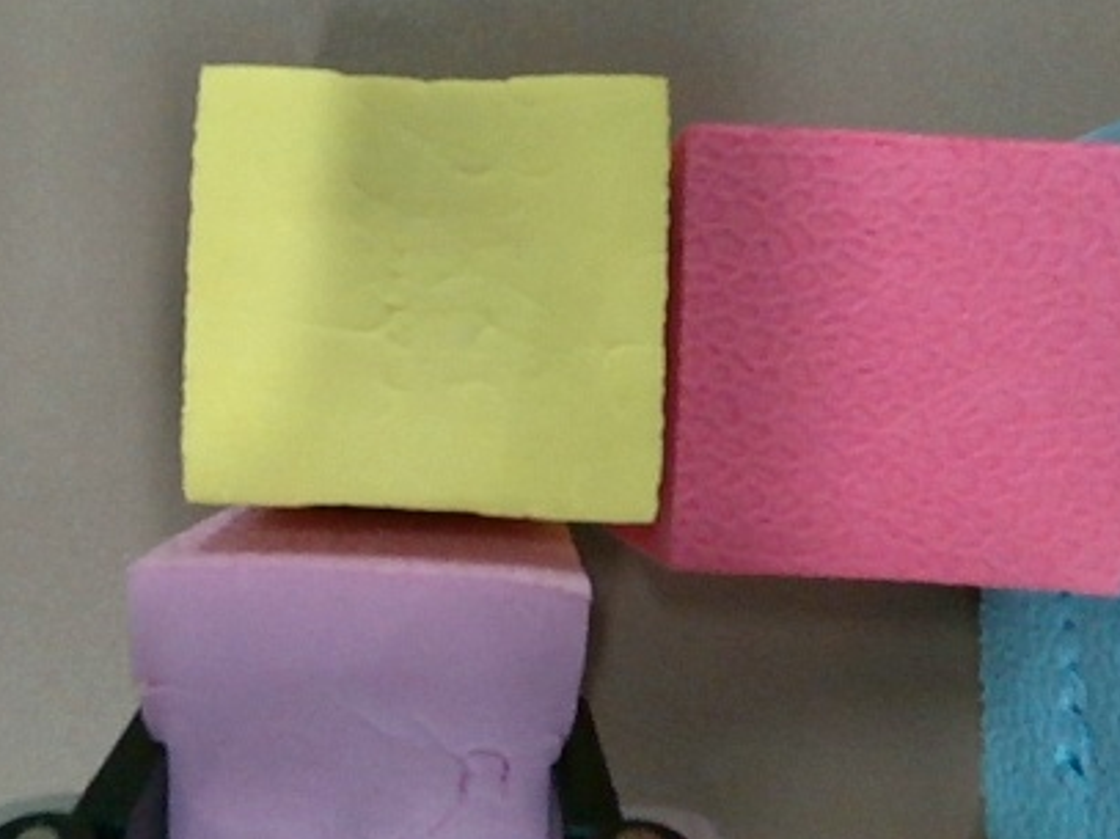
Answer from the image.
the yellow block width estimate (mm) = 63
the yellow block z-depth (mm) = 141
